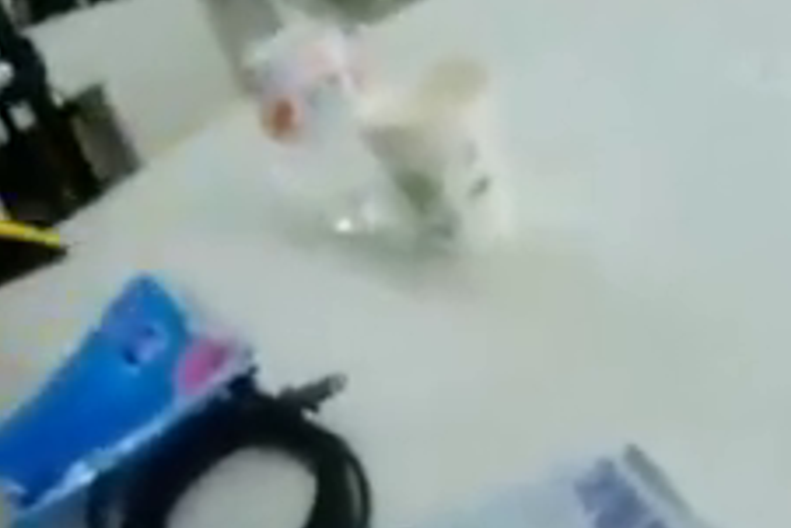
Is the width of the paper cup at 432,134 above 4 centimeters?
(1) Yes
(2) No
1
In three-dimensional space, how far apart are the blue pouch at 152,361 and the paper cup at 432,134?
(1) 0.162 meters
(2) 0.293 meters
1
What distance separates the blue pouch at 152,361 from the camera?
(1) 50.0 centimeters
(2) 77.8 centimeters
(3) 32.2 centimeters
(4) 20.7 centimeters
3
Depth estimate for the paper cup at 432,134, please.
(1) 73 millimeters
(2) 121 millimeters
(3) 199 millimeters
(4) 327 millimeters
4
